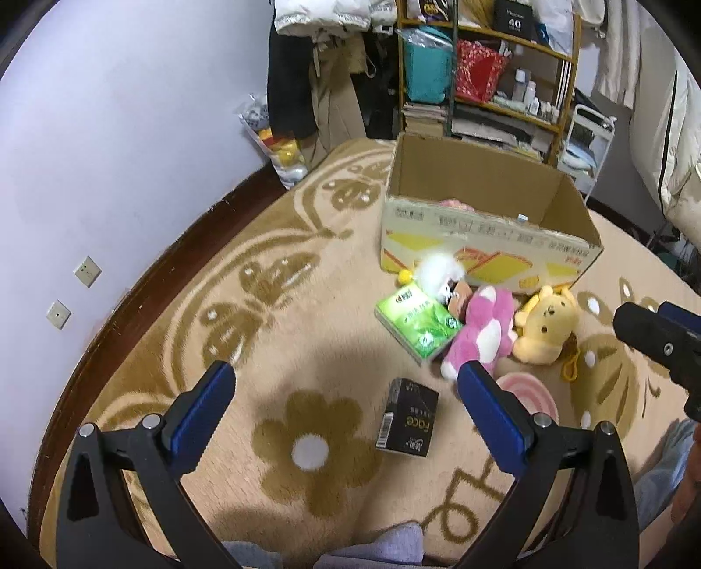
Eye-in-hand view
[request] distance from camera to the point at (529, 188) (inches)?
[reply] 11.9 in.
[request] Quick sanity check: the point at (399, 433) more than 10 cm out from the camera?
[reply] Yes.
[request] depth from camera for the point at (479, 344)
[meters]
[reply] 0.216 m.
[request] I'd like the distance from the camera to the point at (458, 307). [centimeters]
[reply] 25.9 cm.
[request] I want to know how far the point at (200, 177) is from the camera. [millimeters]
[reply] 946 mm.
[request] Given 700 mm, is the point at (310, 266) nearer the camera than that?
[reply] Yes.
